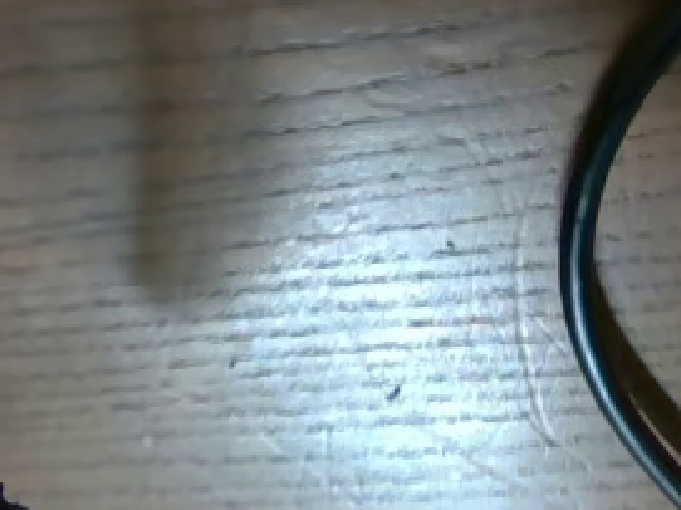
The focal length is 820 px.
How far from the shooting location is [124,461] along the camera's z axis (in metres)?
0.14

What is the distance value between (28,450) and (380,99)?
8.7cm

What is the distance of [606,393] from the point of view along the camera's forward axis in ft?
0.39

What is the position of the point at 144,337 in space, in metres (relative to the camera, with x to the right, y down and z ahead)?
(-0.030, 0.013, 0.128)

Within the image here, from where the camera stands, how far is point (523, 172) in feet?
0.35

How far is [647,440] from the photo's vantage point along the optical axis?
12.3 cm

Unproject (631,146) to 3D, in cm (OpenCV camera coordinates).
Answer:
(3.8, -1.4, 10.3)

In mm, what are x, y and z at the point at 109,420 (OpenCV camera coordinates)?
(-37, 27, 137)

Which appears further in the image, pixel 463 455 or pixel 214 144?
pixel 463 455

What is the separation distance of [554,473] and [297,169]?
66mm

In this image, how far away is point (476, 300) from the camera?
11.7 cm

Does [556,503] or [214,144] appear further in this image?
[556,503]

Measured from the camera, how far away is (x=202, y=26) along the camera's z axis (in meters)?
0.10

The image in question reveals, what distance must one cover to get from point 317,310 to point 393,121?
0.103 ft

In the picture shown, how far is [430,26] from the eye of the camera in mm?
99

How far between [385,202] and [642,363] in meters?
0.05

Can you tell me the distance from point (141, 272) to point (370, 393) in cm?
3.9

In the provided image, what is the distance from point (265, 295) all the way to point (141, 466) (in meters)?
0.04

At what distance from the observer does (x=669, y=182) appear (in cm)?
10.5

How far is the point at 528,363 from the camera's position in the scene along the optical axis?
0.12m
